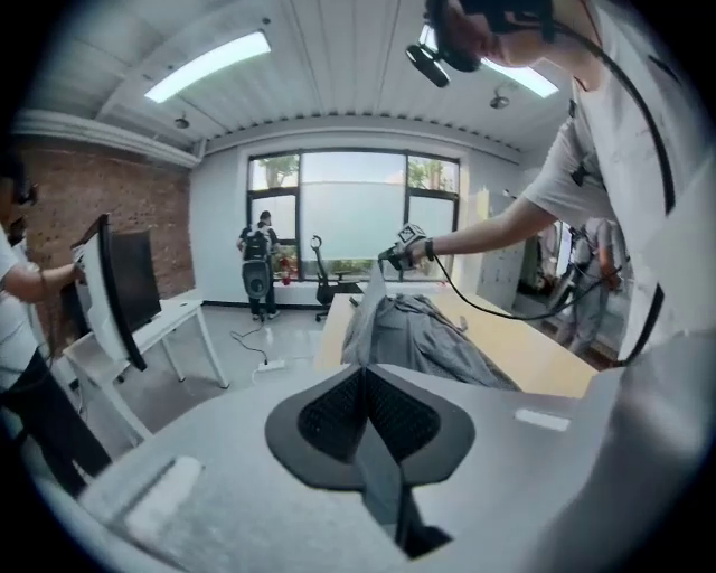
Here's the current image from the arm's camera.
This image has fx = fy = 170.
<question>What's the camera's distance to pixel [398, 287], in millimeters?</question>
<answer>2518 mm</answer>
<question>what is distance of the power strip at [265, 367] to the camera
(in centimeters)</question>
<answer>130.2 cm</answer>
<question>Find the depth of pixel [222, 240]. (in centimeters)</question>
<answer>219.8 cm</answer>
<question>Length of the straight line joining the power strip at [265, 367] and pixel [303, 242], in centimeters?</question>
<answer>190.6 cm</answer>
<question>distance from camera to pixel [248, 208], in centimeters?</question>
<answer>232.0 cm</answer>
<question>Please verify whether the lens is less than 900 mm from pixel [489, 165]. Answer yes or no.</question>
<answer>No</answer>
